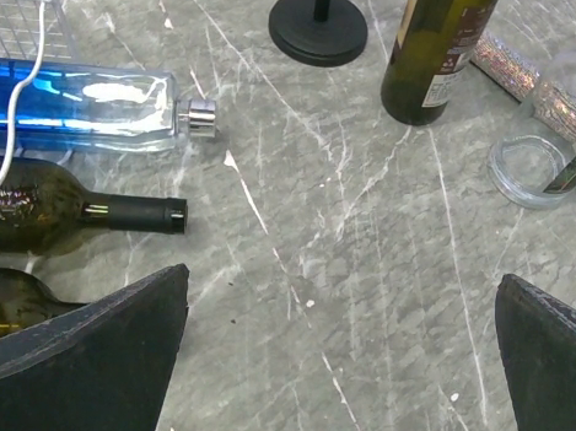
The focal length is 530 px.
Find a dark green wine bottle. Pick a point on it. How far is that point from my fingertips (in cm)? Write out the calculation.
Where the fingertips would meet: pixel (340, 280), depth ≈ 14.9 cm
Dark green wine bottle: pixel (445, 31), depth ≈ 46.7 cm
Ahead = object depth − fingertip depth = 46.7 − 14.9 = 31.8 cm
Right of the fingertips ≈ 7.9 cm
Down from the fingertips ≈ -18.3 cm
Distance = √(ahead² + right² + down²) = √(31.8² + 7.9² + (-18.3)²) = 37.5 cm
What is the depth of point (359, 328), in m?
0.451
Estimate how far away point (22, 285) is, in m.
0.353
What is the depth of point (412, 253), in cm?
49.8
